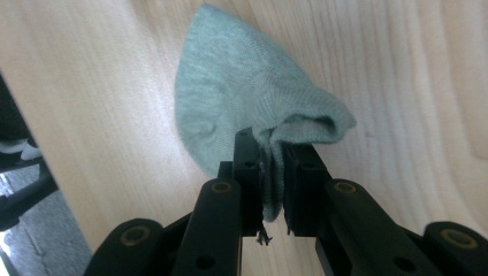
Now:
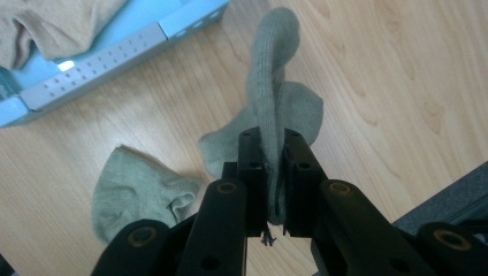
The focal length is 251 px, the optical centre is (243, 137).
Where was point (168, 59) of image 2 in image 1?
out of view
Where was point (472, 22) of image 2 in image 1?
out of view
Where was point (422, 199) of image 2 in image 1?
out of view
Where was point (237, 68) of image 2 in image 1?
out of view
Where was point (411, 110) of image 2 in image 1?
out of view
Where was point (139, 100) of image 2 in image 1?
out of view
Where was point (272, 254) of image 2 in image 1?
hidden
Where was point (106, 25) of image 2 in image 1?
out of view
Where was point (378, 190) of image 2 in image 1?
out of view
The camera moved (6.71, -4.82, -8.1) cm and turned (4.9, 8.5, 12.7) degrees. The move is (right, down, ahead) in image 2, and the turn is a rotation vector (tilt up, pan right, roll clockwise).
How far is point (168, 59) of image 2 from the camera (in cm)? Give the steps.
In image 1: out of view, so can't triangulate
Depth ≈ 21.4 cm
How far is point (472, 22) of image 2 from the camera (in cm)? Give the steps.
In image 1: out of view, so can't triangulate
Depth ≈ 26.8 cm
